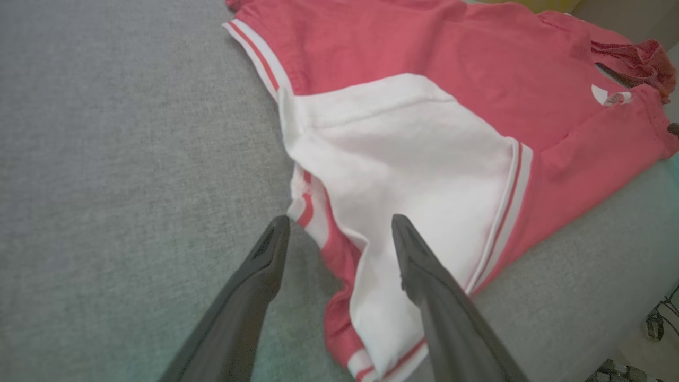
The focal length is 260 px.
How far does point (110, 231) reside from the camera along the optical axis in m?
0.094

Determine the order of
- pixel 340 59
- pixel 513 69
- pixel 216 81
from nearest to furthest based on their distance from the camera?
1. pixel 216 81
2. pixel 340 59
3. pixel 513 69

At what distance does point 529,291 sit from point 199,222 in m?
0.164

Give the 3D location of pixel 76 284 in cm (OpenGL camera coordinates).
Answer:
(-9.0, -2.8, -8.4)

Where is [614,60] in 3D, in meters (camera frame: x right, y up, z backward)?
(0.387, 0.200, -0.338)

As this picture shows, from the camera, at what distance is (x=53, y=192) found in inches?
3.76

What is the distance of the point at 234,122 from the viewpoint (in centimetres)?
13.2

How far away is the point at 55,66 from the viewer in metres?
0.126

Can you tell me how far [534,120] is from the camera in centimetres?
19.7

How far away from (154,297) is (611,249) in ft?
0.856

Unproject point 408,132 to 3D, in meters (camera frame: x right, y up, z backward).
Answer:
(0.034, 0.034, -0.124)

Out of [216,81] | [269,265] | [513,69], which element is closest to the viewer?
[269,265]

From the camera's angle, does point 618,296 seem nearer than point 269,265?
No

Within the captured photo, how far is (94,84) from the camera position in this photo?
0.408 feet

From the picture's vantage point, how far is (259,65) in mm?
147

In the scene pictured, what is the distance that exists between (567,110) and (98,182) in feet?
1.087

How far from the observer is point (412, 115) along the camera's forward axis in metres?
0.126

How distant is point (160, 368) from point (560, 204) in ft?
0.709

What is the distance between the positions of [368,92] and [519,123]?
0.447 feet

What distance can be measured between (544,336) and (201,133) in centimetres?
19.7

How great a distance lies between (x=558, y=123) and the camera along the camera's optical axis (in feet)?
0.676

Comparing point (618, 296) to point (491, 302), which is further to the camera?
point (618, 296)

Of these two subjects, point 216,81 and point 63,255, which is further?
point 216,81
